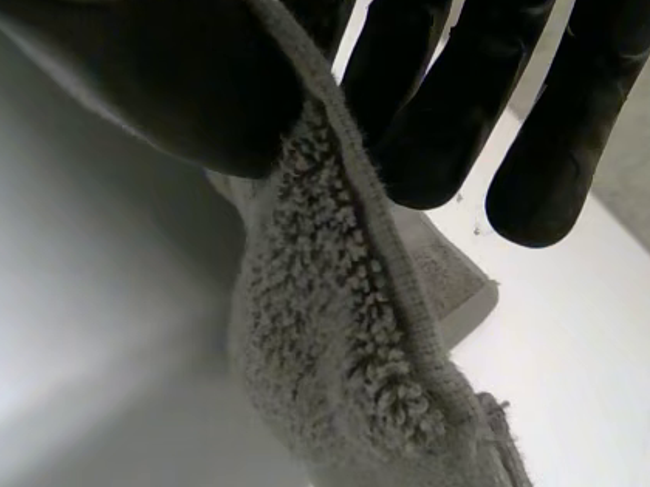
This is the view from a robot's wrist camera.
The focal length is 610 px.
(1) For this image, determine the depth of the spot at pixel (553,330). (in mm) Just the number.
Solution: 482
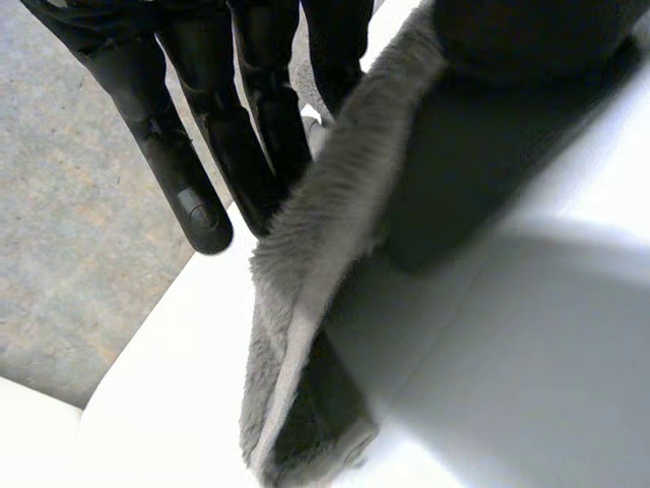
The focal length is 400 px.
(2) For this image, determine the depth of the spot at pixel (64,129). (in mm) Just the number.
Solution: 541
